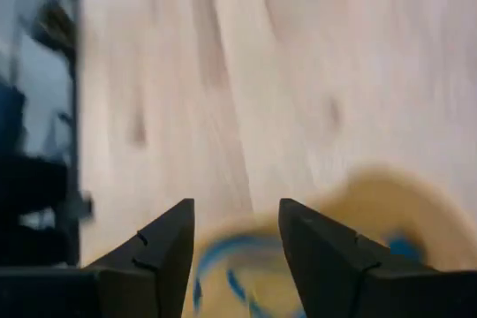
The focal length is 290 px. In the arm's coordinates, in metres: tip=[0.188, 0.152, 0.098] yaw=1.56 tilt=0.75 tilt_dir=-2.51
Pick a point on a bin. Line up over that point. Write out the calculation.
Bin: pixel (384, 203)
Where the gripper would land: (297, 216)
Gap right in the image ≈ 0.054 m
Gap up in the image ≈ 0.007 m
Image right, in the arm's axes = (cos(yaw), sin(yaw)) = (cos(1.56), sin(1.56)) = (0.011, 1.000)
Image up, in the arm's axes = (-sin(yaw), cos(yaw)) = (-1.000, 0.011)
Move = gap right × image right + gap up × image up = 0.054 × (0.011, 1.000) + 0.007 × (-1.000, 0.011) = (-0.006, 0.054) m
Goal = tip + move = (0.188, 0.152) + (-0.006, 0.054) = (0.182, 0.206) m
Length of the move = √((-0.006)² + 0.054²) = 0.054 m
Lined up before moving (within 0.02 m)? 0.054 ≥ 0.02, so no
